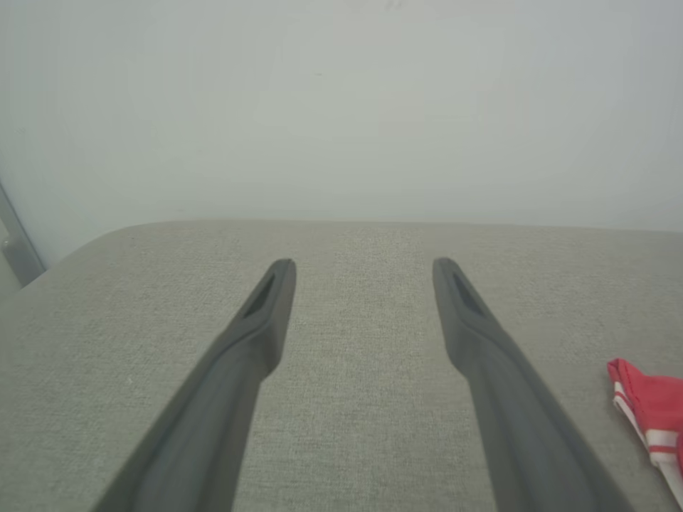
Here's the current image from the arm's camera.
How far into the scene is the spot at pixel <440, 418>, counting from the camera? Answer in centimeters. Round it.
21

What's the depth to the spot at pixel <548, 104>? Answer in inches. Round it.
19

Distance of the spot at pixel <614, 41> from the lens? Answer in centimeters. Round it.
43

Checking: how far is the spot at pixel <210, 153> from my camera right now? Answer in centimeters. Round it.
60

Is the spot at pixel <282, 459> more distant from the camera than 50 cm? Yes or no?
no

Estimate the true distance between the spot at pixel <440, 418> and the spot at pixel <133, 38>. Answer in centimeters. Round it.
64

